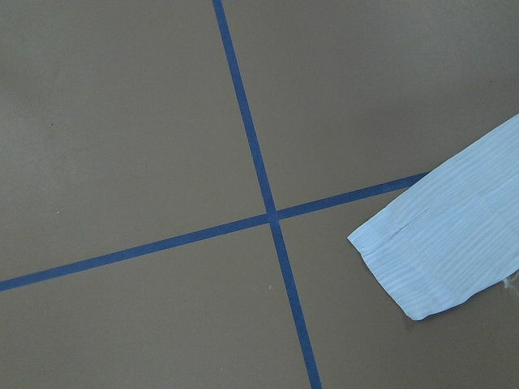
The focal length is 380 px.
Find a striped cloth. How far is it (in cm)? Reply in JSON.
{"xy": [442, 243], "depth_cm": 36.6}
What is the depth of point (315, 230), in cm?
37.8
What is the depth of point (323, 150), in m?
0.390
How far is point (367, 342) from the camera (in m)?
0.359
